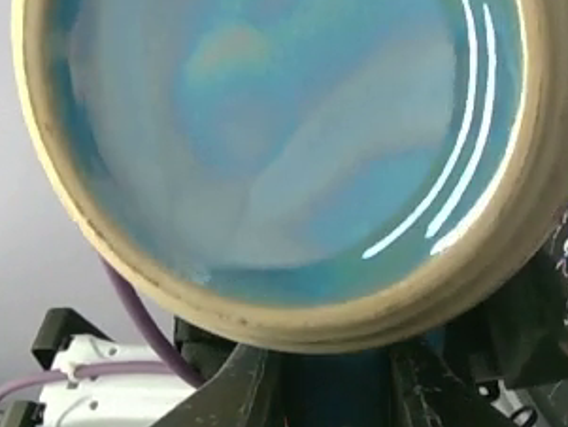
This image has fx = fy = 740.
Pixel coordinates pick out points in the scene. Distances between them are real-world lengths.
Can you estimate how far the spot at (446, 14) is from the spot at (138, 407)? Approximately 366 millimeters
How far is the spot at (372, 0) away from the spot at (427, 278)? Approximately 39 millimeters
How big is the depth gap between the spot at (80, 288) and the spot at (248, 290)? Approximately 687 millimeters
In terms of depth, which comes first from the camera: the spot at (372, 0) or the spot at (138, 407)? The spot at (372, 0)
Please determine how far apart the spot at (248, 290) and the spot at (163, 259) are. Approximately 14 millimeters
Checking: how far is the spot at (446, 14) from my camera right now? Approximately 99 millimeters
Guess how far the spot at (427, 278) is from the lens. Approximately 104 millimeters
